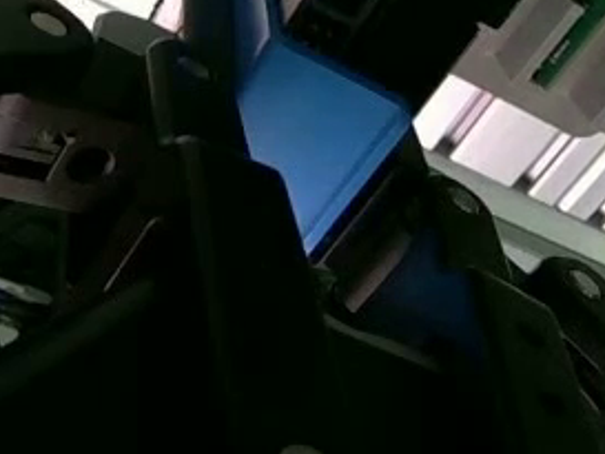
viewer distance to the blue carrier bracket near (324,125): 12.7 centimetres.
depth to point (193,80): 11.1 centimetres.
depth to point (224,275): 8.0 centimetres.
additional distance point (570,158) beyond point (240,406): 30.0 centimetres.
